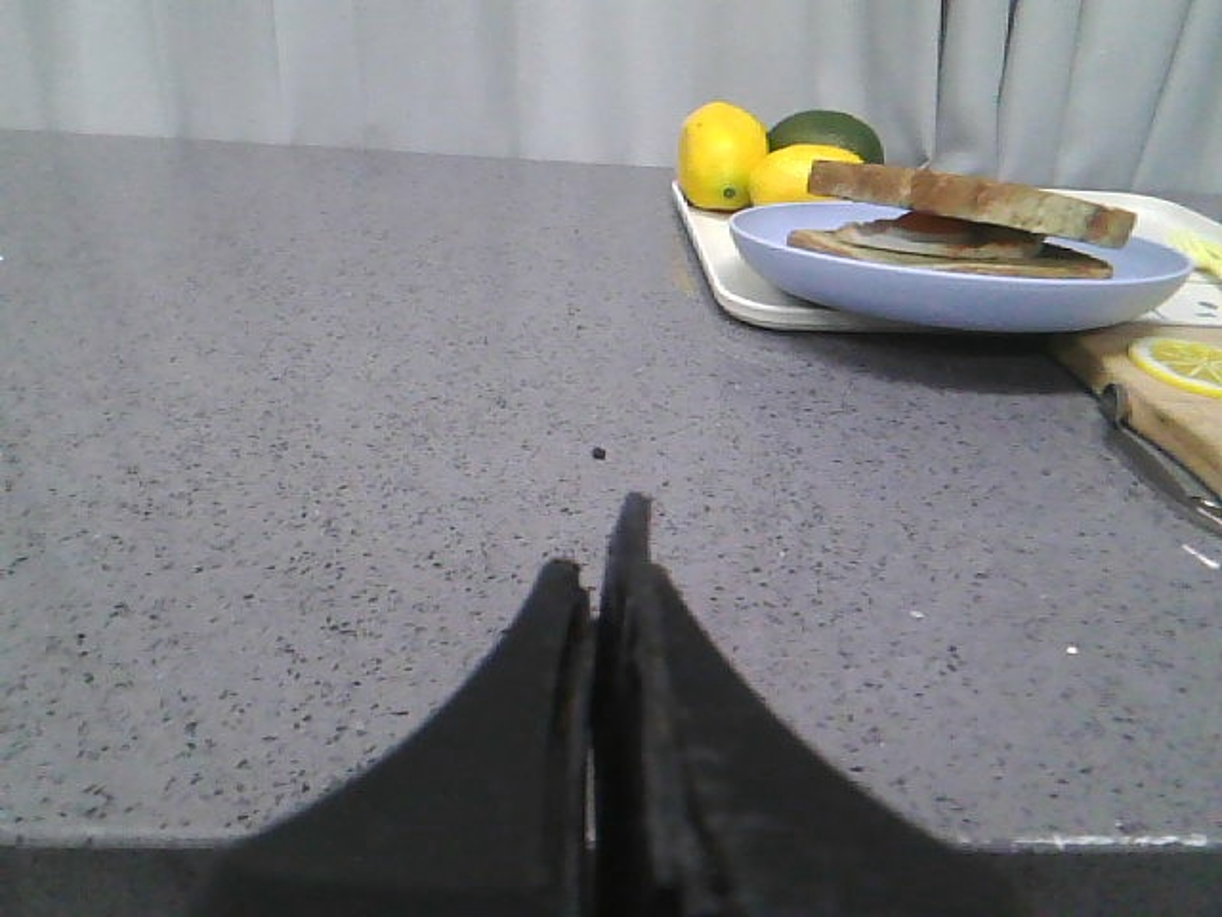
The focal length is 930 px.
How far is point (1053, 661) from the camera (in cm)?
26.8
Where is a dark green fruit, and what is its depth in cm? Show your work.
Location: (825, 132)
Endpoints: (773, 126), (879, 140)
Span in pixels = sqrt((879 - 773)^2 + (140 - 126)^2) = 107 px
Actual span: about 7.2 cm
Depth = focal length * actual span / span in pixels = 930 * 7.2 / 107 = 62.6 cm
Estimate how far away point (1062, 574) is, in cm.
30.5
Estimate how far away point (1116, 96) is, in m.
0.761
